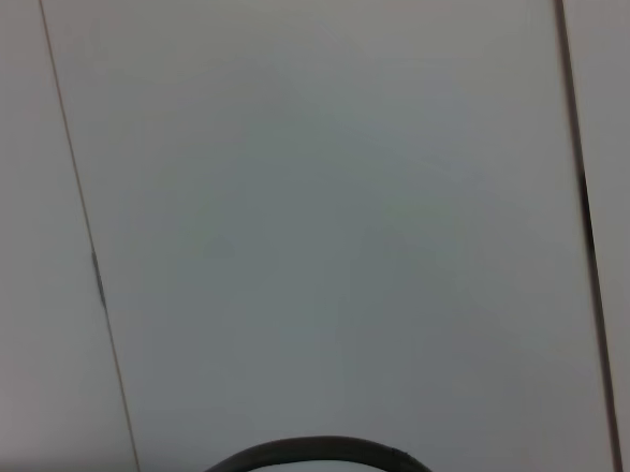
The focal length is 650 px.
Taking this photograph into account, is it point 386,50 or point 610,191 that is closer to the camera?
point 610,191

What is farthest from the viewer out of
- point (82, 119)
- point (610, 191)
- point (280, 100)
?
point (82, 119)

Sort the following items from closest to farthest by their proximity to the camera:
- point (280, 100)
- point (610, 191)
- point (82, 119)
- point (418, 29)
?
point (610, 191), point (418, 29), point (280, 100), point (82, 119)

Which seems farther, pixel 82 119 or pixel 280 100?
pixel 82 119

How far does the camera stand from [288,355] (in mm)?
476

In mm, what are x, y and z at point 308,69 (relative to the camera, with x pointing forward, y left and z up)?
(425, 4, 109)

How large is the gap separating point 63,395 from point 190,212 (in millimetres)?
230

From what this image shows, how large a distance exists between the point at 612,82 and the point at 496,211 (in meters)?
0.09

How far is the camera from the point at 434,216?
0.40 m

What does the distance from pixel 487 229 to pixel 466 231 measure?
1.3 cm

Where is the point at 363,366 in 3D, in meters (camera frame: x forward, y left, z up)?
(0.445, -0.033, -0.090)

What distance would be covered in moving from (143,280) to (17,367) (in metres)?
0.18

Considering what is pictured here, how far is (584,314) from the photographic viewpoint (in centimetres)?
36.4

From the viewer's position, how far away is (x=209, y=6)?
45.4 centimetres

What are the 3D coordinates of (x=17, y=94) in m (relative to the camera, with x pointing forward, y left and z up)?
(0.558, 0.251, 0.119)

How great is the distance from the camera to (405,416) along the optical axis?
43.6cm

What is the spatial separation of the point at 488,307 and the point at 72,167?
356mm

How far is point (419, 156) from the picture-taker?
0.40 meters

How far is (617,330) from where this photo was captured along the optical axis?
14.06 inches

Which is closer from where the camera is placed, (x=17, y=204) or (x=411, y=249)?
(x=411, y=249)

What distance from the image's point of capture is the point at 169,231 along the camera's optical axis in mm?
512

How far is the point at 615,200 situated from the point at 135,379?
0.40 meters

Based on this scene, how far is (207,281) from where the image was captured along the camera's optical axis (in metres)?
0.50
